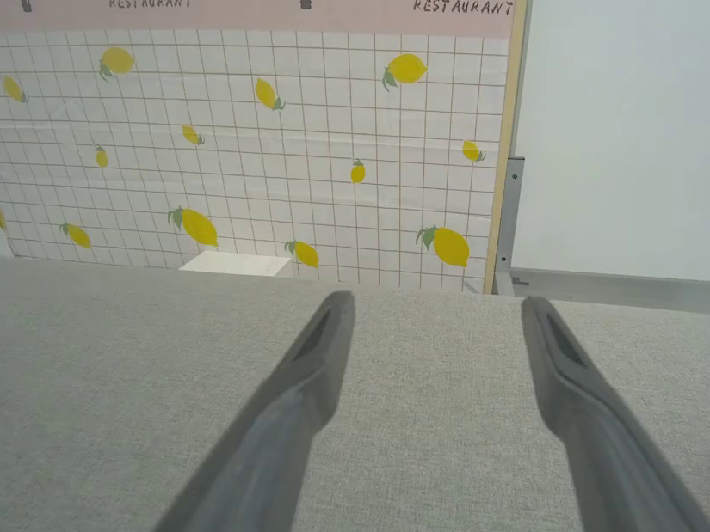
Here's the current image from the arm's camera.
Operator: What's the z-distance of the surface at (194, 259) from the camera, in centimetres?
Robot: It's about 106.5 cm away.
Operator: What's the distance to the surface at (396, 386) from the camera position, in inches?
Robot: The depth is 11.6 in.
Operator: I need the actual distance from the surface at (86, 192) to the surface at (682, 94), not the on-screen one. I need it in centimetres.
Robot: Around 135.9 cm, point to point.
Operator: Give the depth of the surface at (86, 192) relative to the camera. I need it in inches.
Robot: It's about 43.5 in away.
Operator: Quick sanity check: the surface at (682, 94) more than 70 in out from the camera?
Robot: no
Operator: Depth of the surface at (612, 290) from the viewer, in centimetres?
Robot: 100.9 cm, roughly.
